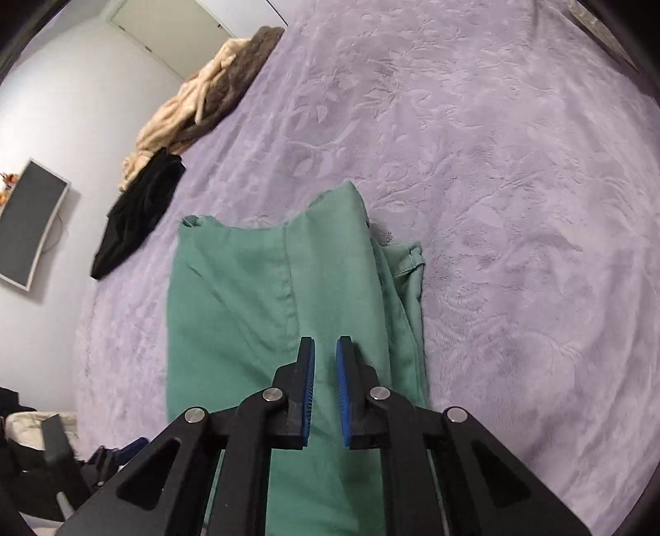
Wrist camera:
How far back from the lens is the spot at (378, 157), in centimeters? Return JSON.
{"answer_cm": 23.8}

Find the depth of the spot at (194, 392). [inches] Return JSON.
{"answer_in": 7.4}

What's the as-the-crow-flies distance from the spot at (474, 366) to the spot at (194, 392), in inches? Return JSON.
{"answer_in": 8.8}

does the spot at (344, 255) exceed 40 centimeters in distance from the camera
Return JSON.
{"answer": false}

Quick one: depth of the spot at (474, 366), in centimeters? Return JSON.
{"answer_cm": 14.0}

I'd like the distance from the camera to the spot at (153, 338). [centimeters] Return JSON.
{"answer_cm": 32.2}

